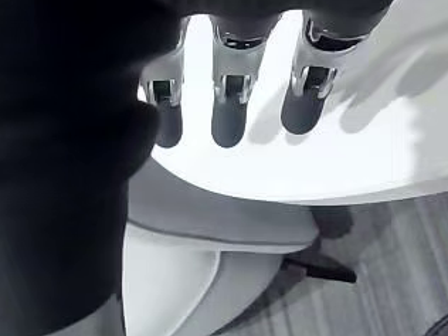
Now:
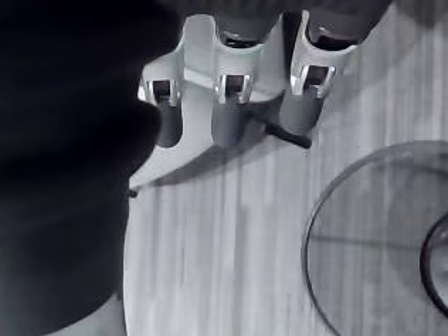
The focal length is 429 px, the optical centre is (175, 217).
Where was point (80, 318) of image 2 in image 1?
on the gripper
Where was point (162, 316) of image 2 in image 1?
out of view
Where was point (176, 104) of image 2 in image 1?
on the gripper
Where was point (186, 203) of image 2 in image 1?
out of view
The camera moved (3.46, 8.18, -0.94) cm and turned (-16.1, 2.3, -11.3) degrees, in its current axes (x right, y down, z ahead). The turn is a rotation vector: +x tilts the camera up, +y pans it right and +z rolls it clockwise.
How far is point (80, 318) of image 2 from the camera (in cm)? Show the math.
Match in image 1: it moves with the camera, so can't triangulate
Depth by eye ≈ 6.2 cm
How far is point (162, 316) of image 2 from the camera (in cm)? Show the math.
Match in image 1: out of view, so can't triangulate
Depth by eye ≈ 112.0 cm
